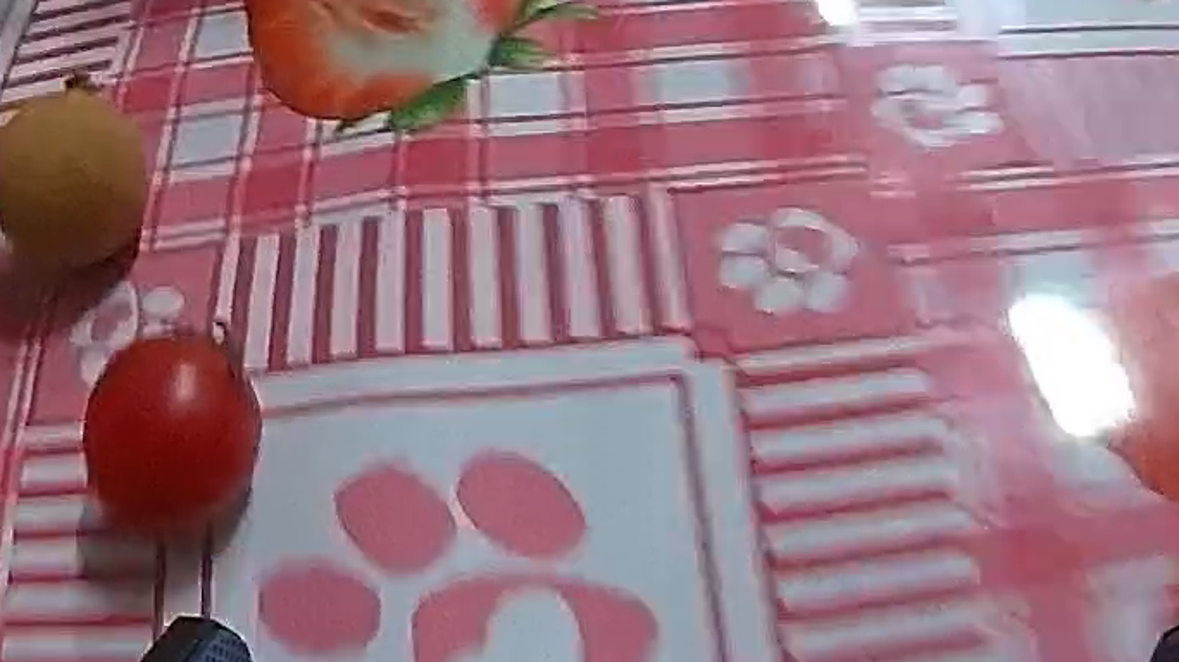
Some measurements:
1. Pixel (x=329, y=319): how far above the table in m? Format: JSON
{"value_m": 0.000}
